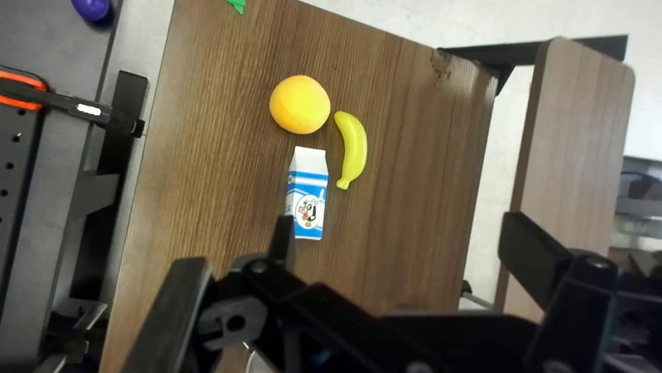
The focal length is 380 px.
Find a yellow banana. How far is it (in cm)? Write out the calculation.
Location: (350, 127)
Opposite edges: (350, 114), (352, 180)
Size in pixels = √((352 − 350)² + (180 − 114)²) = 66 px
Real size ≈ 8.3 cm
Distance = focal length × real size / size in pixels = 380 × 8.3 / 66 = 47.8 cm
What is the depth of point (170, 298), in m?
0.101
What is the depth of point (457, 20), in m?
1.331
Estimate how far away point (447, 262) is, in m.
0.555
